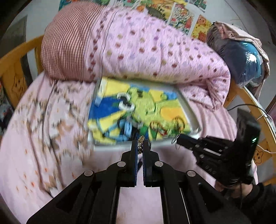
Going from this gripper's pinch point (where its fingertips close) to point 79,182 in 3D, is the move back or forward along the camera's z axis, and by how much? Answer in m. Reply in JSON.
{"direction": "back", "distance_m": 0.079}

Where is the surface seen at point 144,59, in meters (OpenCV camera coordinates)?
(0.021, -0.190, 0.320)

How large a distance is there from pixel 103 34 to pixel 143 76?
0.713 feet

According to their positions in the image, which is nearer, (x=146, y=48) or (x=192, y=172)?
(x=192, y=172)

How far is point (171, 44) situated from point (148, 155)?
398 millimetres

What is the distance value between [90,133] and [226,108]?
72.8 centimetres

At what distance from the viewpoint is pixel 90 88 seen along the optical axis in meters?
0.36

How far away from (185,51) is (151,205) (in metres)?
0.50

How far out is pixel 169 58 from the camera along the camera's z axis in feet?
1.06

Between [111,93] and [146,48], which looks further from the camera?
[111,93]

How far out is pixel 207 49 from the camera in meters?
0.35

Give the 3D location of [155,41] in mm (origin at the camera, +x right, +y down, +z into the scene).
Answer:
(60, -274, 313)

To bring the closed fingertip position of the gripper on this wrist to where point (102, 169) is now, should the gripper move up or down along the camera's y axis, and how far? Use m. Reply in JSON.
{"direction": "down", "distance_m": 0.089}

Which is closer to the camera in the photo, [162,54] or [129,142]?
[129,142]

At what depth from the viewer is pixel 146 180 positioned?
6.5 centimetres

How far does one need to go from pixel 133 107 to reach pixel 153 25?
35.2 cm

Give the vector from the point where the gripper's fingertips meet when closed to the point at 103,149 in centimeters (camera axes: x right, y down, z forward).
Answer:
(-8.7, 4.9, 11.7)

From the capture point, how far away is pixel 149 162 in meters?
0.08

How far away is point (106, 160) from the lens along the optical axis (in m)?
0.23

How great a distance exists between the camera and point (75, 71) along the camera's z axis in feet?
1.03

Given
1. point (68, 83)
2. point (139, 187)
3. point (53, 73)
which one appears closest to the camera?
point (139, 187)

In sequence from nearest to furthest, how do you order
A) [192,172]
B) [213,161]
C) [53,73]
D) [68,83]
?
[192,172]
[213,161]
[53,73]
[68,83]

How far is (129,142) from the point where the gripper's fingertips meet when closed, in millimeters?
121

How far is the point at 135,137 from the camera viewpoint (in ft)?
0.83

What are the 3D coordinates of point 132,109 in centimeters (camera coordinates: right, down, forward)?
(-2.2, -2.3, 35.2)

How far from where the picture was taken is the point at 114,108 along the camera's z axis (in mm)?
336

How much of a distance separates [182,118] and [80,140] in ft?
1.17
